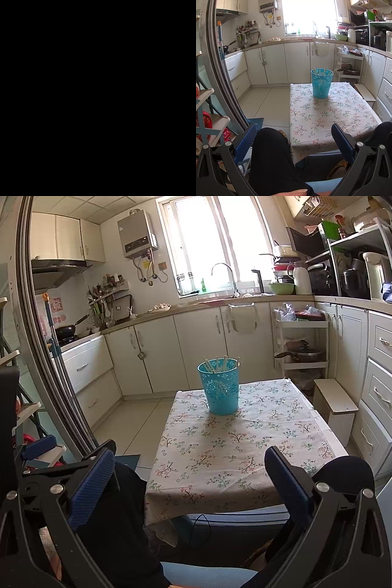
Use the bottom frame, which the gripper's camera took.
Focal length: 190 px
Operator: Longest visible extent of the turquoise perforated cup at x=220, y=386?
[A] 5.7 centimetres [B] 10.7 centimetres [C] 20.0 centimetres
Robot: [C]
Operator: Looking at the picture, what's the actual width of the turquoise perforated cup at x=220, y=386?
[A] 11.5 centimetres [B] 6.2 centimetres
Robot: [A]
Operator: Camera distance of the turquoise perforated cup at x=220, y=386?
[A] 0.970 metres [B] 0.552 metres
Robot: [B]
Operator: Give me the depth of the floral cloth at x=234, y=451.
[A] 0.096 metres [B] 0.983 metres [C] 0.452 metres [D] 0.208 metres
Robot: [C]
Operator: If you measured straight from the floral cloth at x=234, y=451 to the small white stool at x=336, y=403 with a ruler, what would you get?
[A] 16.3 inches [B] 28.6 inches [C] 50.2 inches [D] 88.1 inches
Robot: [B]
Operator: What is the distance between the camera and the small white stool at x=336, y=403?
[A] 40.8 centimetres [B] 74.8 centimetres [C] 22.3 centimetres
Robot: [B]
